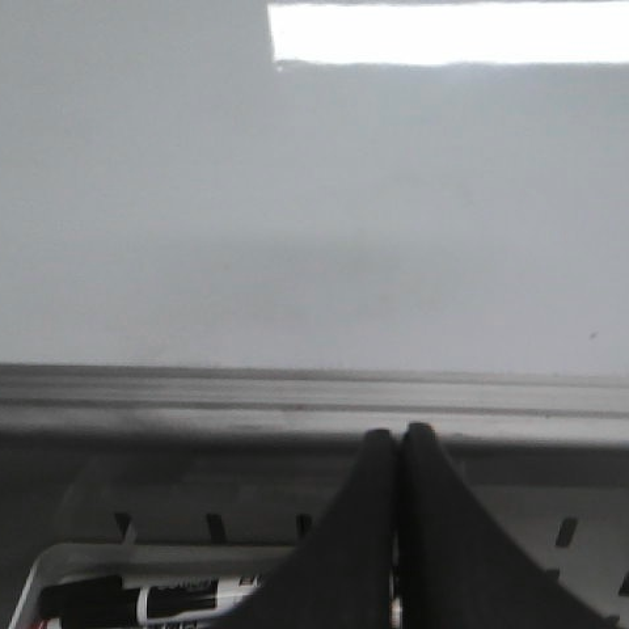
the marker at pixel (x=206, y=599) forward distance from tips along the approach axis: 12.6 cm
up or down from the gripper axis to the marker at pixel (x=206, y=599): Down
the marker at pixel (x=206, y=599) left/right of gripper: Left
